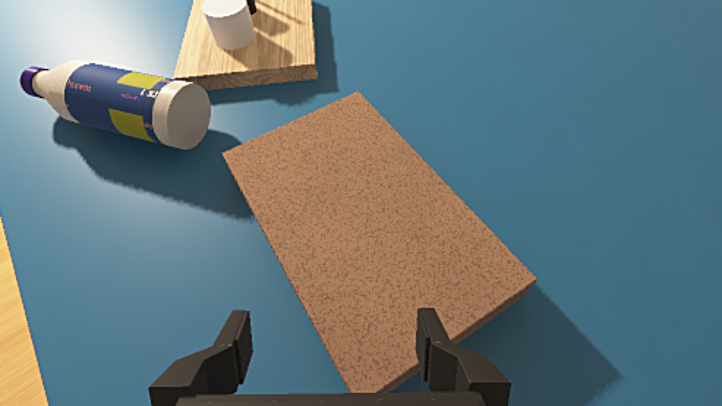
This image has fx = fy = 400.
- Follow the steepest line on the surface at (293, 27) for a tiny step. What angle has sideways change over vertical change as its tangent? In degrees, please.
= 90
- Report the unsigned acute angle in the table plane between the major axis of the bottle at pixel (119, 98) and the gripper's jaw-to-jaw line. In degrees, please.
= 20
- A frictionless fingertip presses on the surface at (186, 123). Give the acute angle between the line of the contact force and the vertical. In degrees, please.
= 90
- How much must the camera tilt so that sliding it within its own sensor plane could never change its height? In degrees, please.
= 33
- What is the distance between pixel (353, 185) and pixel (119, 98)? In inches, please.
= 8.6
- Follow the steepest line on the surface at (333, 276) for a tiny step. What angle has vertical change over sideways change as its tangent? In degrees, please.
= 0
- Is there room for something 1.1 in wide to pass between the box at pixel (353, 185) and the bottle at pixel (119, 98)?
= Yep
